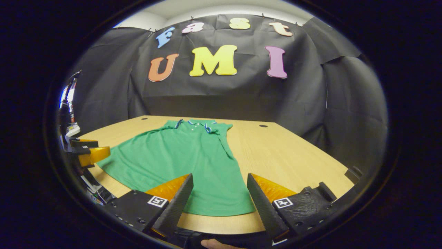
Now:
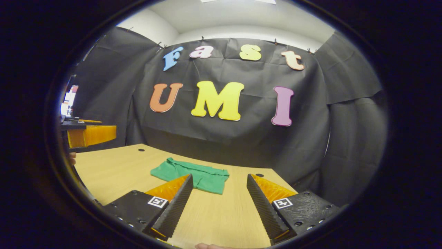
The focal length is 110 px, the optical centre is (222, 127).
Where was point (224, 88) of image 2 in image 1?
[219, 49]
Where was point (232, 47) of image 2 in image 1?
[221, 21]
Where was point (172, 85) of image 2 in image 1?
[168, 57]
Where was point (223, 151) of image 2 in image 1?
[224, 106]
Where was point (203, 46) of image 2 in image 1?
[193, 23]
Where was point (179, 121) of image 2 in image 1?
[178, 84]
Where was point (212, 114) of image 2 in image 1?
[209, 72]
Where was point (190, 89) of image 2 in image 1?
[186, 56]
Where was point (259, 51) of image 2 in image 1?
[247, 22]
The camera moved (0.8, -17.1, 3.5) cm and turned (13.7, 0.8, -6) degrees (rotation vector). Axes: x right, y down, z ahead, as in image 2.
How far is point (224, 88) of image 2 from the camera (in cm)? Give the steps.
In image 1: (219, 49)
Lens distortion: too large to triangulate
Depth by eye ≈ 74.4 cm
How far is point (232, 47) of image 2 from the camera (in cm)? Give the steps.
In image 1: (221, 21)
Lens distortion: too large to triangulate
Depth by eye ≈ 77.1 cm
